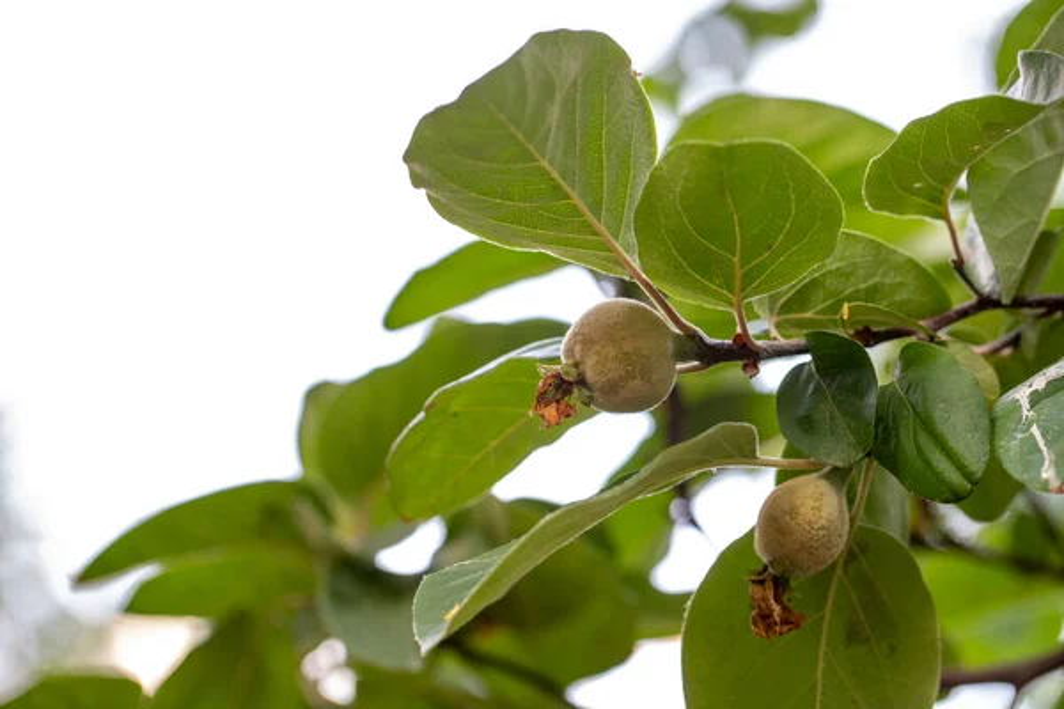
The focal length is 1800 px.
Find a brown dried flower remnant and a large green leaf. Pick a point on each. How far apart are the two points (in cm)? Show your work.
Brown dried flower remnant: at (772, 607), depth ≈ 41.7 cm
Large green leaf: at (563, 527), depth ≈ 39.3 cm
Difference across the image ≈ 5.3 cm
Depth difference = 41.7 − 39.3 = 2.4 cm
Distance = √(difference across the image² + depth difference²) = √(5.3² + 2.4²) = 5.8 cm
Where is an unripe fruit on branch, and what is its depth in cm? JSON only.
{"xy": [621, 357], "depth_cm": 40.4}
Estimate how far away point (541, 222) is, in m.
0.434
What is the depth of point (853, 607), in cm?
45.4
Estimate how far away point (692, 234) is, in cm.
41.5
